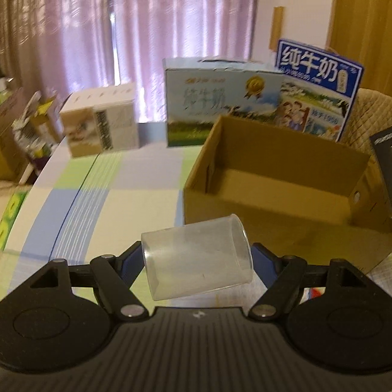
Point (76, 212) — depth? -> Approx. 0.398 meters
From the camera, how far is the white box @ (103, 121)? -> Approx. 0.459 meters
So how far away from us is the checked tablecloth @ (99, 193) in this picture? -> Approx. 0.436 meters
Is the open brown cardboard box @ (280, 187) less than 0.3 meters away from where the picture was taken? Write 1 for yes and 0 for no. -> 0
